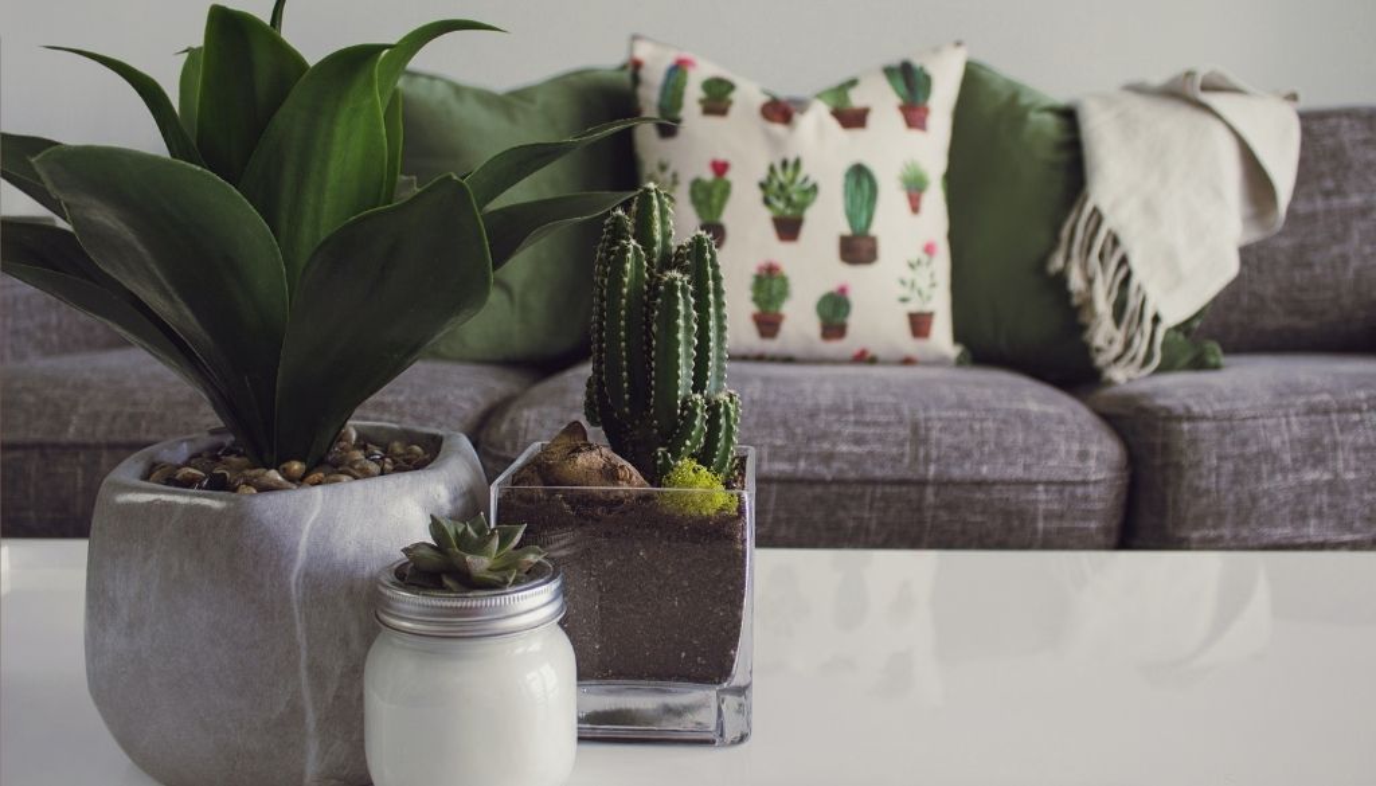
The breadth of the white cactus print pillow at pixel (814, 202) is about 1.6 feet.
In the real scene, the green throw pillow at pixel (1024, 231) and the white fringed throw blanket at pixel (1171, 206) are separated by 0.7 feet, point to point.
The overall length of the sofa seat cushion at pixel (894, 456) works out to 2.4 feet.
